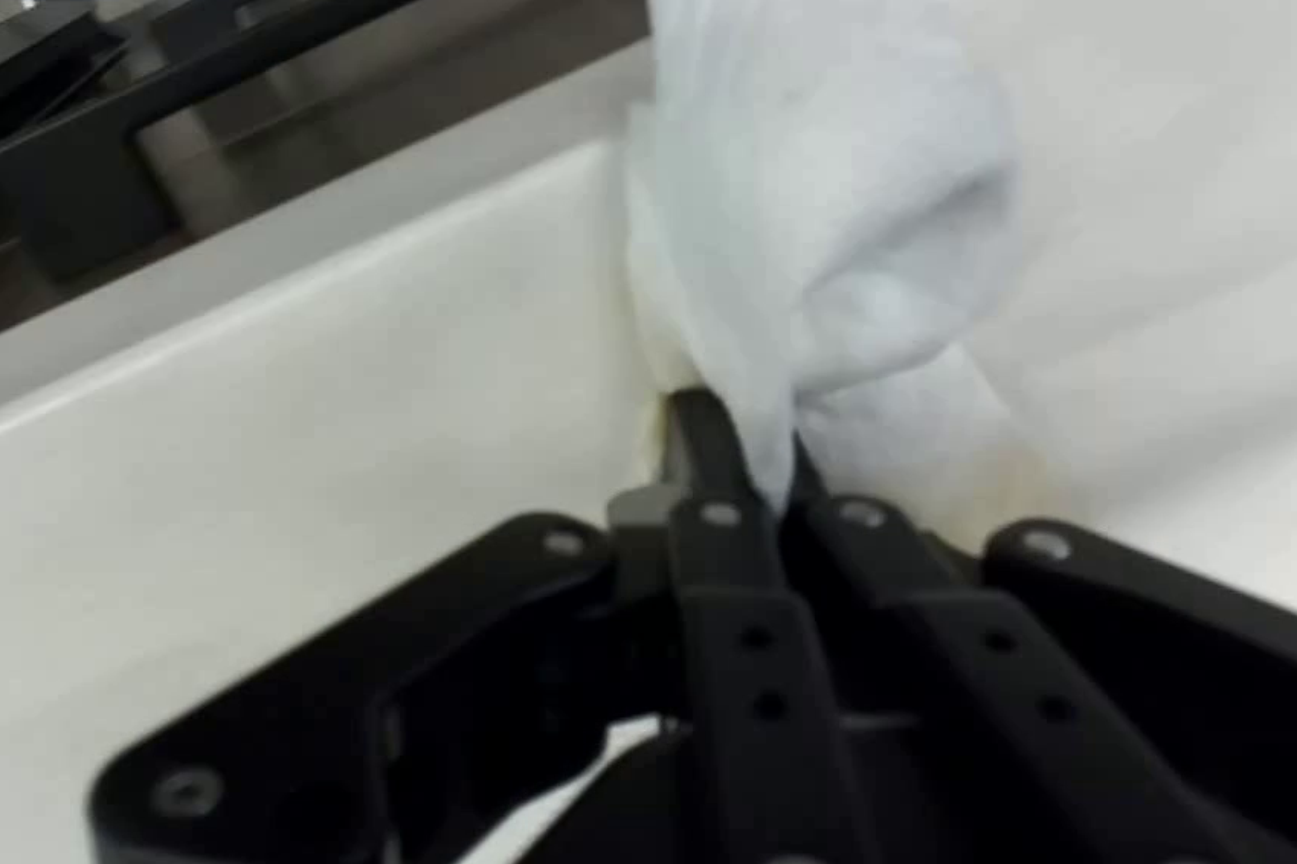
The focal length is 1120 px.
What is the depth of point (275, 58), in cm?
25.5
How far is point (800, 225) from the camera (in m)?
0.15
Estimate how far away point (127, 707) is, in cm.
18.2
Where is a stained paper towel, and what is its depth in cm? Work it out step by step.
Location: (818, 144)
Endpoints: (626, 183), (1015, 154)
Size in pixels = √((1015 − 626)² + (183 − 154)²) = 390 px
Physical size ≈ 5.2 cm
Depth = focal length × physical size ÷ size in pixels = 1120 × 5.2 ÷ 390 = 14.9 cm
